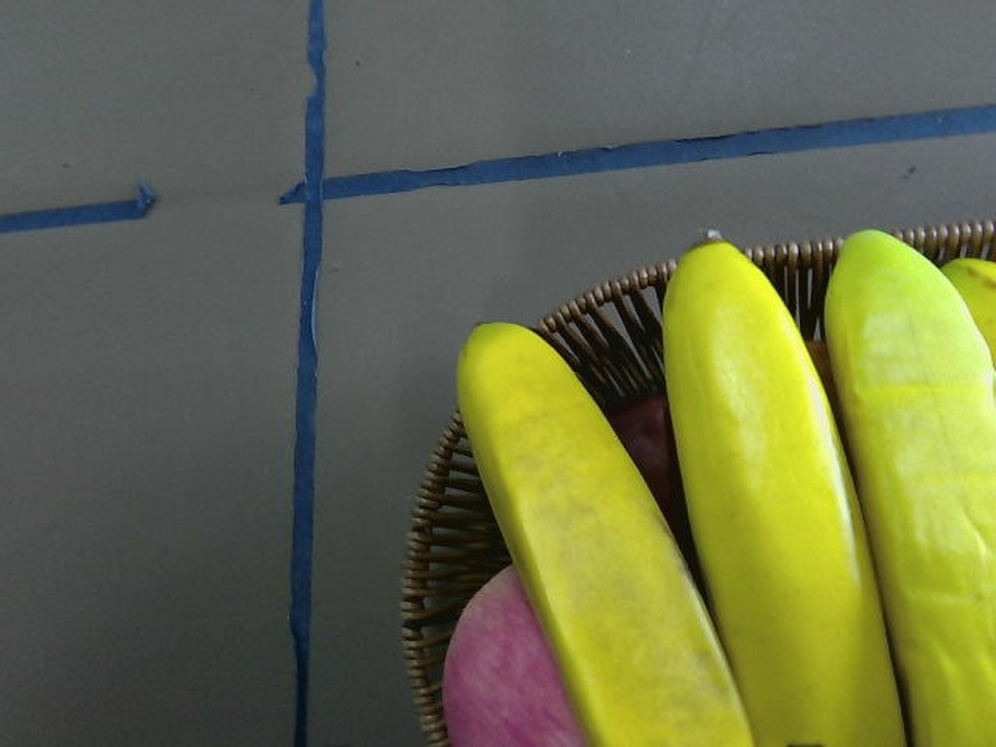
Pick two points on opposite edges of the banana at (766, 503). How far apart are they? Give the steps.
True span: about 3.5 cm
Endpoints: (691, 521), (852, 483)
Apparent span = sqrt((852 - 691)^2 + (521 - 483)^2) = 165 px
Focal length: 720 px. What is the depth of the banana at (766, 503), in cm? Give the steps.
Depth = focal length * true span / apparent span = 720 * 3.5 / 165 = 15.3 cm
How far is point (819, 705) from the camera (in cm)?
15.0
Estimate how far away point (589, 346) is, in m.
0.250
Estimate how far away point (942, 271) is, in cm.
18.5
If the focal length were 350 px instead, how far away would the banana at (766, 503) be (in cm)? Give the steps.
Depth = focal length * true span / apparent span = 350 * 3.5 / 165 = 7.4 cm
